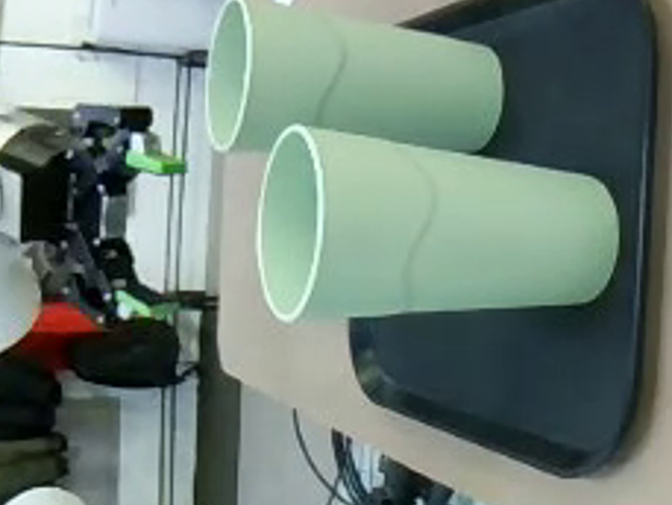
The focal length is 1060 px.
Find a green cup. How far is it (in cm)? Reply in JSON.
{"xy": [377, 227], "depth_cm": 44.1}
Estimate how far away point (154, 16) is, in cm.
396.5
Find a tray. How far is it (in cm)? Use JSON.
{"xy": [538, 386], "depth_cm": 57.4}
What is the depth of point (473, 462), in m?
0.638
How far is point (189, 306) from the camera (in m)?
4.297
